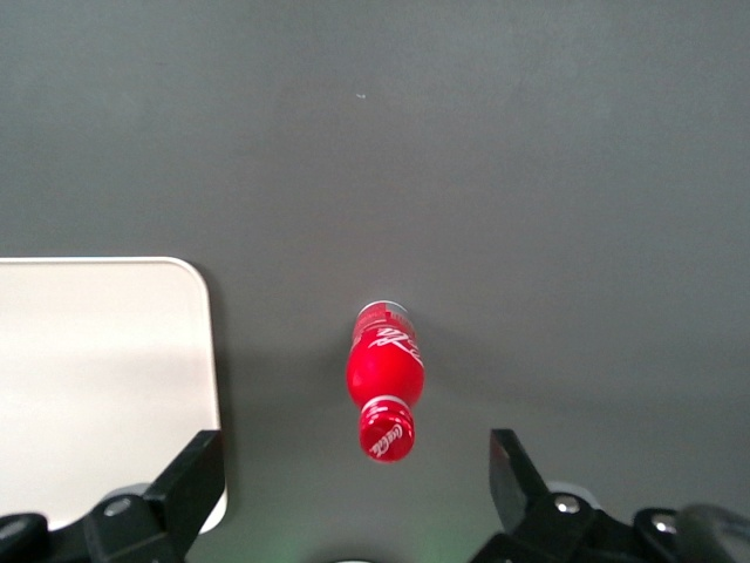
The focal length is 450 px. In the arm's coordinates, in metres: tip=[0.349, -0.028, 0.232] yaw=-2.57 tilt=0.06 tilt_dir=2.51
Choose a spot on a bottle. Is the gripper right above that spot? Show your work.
Bottle: pixel (383, 368)
Spot straight below the gripper: (364, 292)
Error right in the image: about 0.013 m
Error up in the image: about -0.018 m
Image right, in the arm's axes = (cos(yaw), sin(yaw)) = (cos(-2.57), sin(-2.57)) = (-0.841, -0.541)
Image up, in the arm's axes = (-sin(yaw), cos(yaw)) = (0.541, -0.841)
Move = error right * image right + error up * image up = 0.013 * (-0.841, -0.541) + (-0.018) * (0.541, -0.841) = (-0.021, 0.008) m
New position = tip + move = (0.349, -0.028) + (-0.021, 0.008) = (0.328, -0.020) m
Length of the move = sqrt((-0.021)^2 + 0.008^2) = 0.022 m
Lined up (within 0.02 m)? 0.022 >= 0.02, so no
